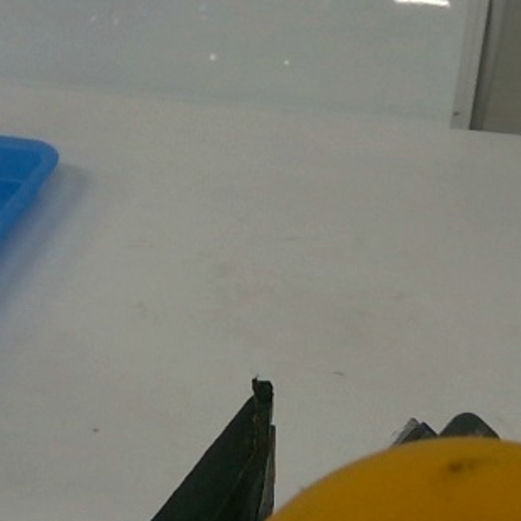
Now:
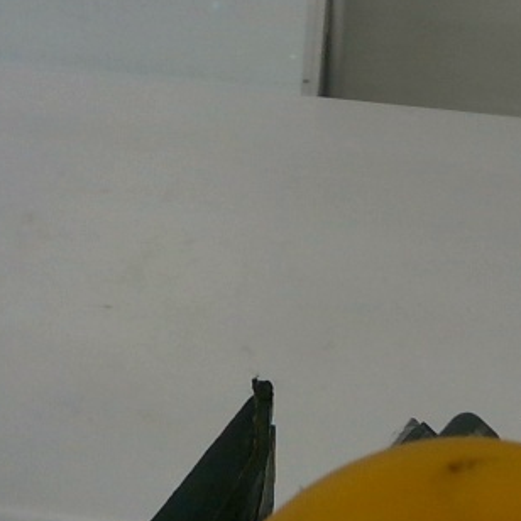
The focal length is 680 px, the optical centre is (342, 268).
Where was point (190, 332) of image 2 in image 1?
[436, 402]
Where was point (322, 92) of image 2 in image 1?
[472, 125]
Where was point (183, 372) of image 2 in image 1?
hidden
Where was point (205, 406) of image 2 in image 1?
hidden
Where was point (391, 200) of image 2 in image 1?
out of view
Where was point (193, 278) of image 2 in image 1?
[418, 339]
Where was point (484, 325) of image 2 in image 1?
out of view
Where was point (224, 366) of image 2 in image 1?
hidden
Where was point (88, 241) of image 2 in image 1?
[295, 297]
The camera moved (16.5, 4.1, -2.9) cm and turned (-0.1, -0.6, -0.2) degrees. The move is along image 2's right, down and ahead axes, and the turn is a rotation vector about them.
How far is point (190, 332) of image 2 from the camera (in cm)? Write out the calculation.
Same point in image 1: (436, 402)
Lens distortion: small
Without the rotation = (436, 402) rotated by (0.1, 0.6, 0.2) degrees = (443, 401)
Parallax in x = 443 - 190 = 253 px
Pixels from centre = 443 - 342 = 101 px
Depth = (focal length · move right - pixels from centre · move ahead) / parallax = (680 · 16.5 - 101 · (-2.9)) / 253 = (11220 - (-292.9)) / 253 = 11512.9 / 253 = 45.5 cm
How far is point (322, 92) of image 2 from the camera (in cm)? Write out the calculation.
Same point in image 1: (472, 125)
Lens distortion: small
Without the rotation = (472, 125) rotated by (0.1, 0.6, 0.2) degrees = (480, 124)
Parallax in x = 480 - 322 = 158 px
Pixels from centre = 480 - 342 = 138 px
Depth = (focal length · move right - pixels from centre · move ahead) / parallax = (680 · 16.5 - 138 · (-2.9)) / 158 = (11220 - (-400.2)) / 158 = 11620.2 / 158 = 73.5 cm
